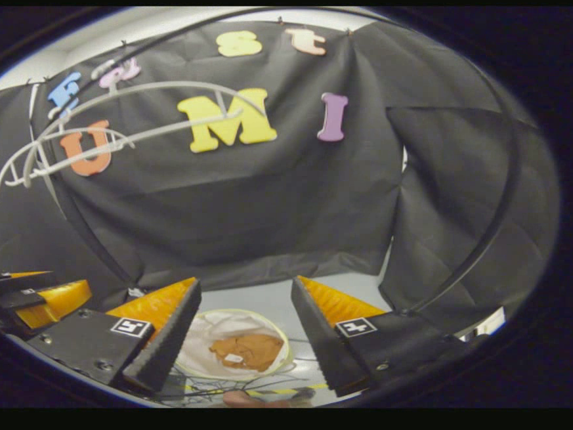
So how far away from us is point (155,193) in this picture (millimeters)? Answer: about 772 mm
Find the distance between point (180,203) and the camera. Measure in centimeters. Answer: about 84.1 cm
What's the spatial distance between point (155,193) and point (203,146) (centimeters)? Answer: about 34.0 cm
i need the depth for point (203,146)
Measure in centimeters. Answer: about 74.3 cm
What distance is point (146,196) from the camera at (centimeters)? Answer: about 76.4 cm
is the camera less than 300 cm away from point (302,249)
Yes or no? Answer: yes
